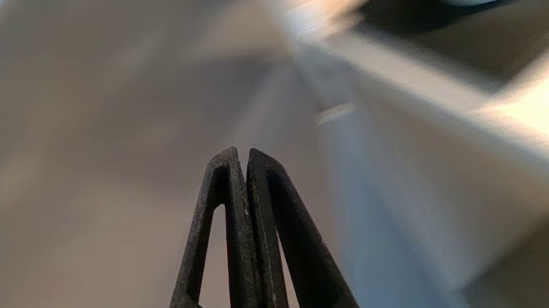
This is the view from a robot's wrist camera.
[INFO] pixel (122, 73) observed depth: 56.7 centimeters
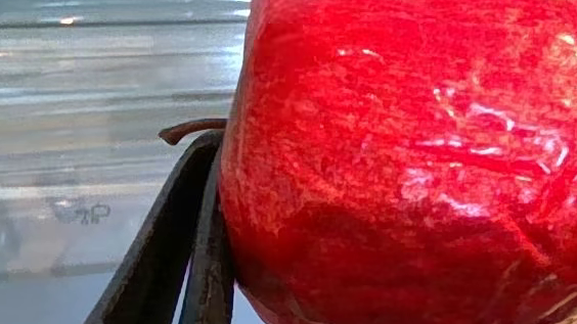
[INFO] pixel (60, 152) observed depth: 31.6 centimeters
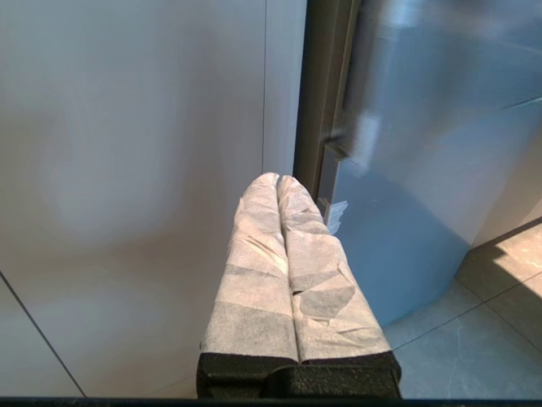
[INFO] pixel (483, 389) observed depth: 115.8 centimeters
